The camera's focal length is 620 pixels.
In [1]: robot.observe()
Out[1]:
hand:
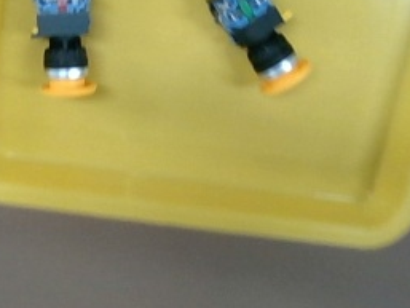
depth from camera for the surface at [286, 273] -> Roughly 19.6 inches from the viewpoint.
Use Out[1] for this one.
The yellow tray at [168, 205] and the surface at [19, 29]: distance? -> ~6.3 inches
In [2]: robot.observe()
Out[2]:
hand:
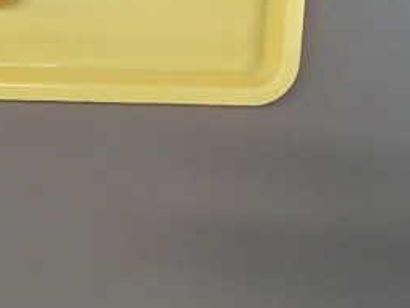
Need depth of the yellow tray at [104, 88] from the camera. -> Approximately 20.5 inches.
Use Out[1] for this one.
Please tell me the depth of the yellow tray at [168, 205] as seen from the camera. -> Estimated at 17.4 inches.
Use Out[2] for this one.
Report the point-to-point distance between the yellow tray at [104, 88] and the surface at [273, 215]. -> My estimate is 7.8 inches.
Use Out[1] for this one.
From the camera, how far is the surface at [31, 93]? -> Approximately 16.5 inches.
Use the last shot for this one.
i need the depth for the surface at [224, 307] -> I'd say 24.0 inches.
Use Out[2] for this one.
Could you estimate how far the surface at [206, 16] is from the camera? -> Roughly 20.9 inches.
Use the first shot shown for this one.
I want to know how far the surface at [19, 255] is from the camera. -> I'd estimate 18.0 inches.
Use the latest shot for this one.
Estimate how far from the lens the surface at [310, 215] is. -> Close to 23.4 inches.
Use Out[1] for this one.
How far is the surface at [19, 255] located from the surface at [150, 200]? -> Just about 4.3 inches.
